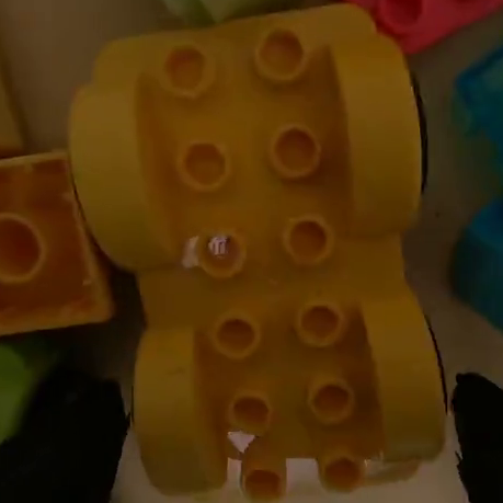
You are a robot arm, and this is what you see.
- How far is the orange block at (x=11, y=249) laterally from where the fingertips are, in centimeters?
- 5.3 cm left
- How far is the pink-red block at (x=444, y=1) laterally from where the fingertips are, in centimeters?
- 3.0 cm right
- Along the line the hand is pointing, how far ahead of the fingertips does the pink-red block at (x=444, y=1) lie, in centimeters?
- 2.5 cm
